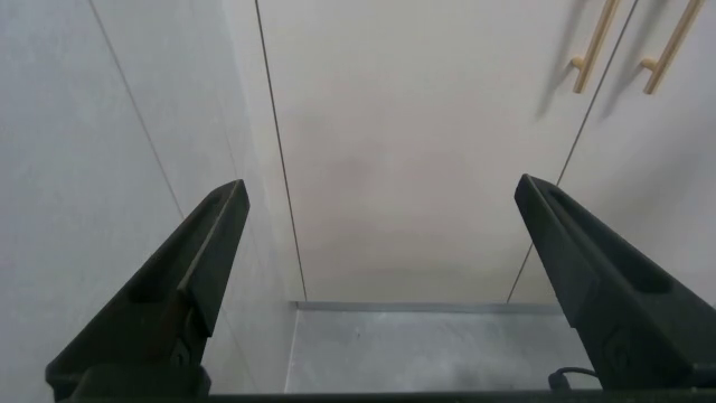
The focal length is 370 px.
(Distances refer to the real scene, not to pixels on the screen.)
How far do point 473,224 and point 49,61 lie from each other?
54.2 cm

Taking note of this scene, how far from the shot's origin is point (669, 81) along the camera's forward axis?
43.6cm

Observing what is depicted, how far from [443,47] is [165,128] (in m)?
0.301

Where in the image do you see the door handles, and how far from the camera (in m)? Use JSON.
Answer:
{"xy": [593, 46], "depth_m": 0.385}

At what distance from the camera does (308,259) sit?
0.631m

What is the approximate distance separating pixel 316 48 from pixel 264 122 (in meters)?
0.115

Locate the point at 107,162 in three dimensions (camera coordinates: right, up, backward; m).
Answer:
(-0.131, 0.022, -0.190)

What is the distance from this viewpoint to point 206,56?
1.036 feet

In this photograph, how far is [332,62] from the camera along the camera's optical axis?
412mm

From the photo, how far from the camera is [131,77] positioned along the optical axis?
206 millimetres

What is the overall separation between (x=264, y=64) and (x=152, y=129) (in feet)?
0.722

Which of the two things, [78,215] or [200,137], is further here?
[200,137]

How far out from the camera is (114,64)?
192 mm

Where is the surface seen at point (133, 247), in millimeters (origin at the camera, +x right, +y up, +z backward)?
(-134, -26, -216)

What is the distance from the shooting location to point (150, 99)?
0.225 meters

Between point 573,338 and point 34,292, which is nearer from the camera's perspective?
point 34,292

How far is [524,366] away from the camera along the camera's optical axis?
2.388 feet

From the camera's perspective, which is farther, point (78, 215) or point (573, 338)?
point (573, 338)
